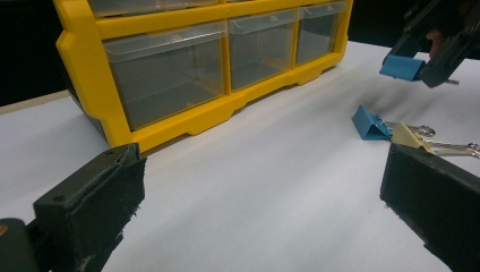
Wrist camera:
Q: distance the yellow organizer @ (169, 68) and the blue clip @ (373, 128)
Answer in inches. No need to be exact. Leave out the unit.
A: 8
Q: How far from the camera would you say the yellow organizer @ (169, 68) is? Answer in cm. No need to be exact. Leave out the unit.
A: 23
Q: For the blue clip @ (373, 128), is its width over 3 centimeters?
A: yep
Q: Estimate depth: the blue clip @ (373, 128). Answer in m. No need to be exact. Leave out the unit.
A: 0.25
